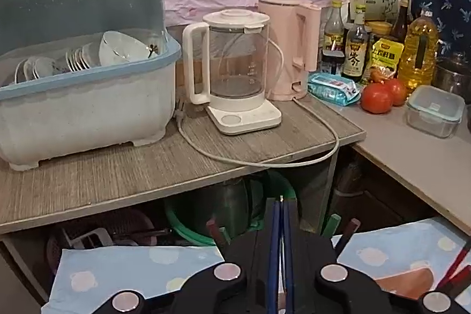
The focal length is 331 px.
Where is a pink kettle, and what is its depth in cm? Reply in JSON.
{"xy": [290, 52], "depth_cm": 75.9}
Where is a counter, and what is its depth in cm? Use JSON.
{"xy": [442, 158], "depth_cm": 68.6}
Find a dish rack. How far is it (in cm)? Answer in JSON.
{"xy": [77, 89], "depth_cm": 45.1}
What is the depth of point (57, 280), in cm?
36.7
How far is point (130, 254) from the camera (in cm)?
44.2
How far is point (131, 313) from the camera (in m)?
0.060
